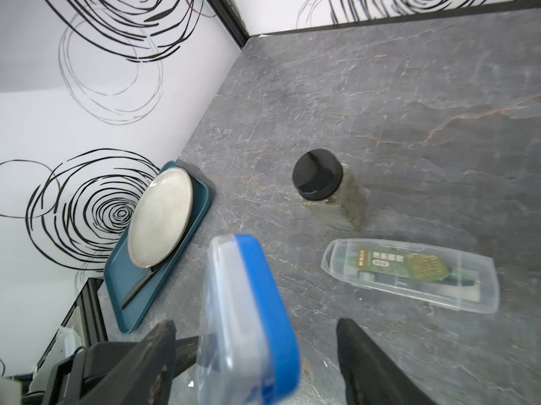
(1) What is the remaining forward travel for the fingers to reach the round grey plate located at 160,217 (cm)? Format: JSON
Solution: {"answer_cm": 35.3}
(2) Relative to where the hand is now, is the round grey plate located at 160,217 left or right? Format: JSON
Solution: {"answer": "left"}
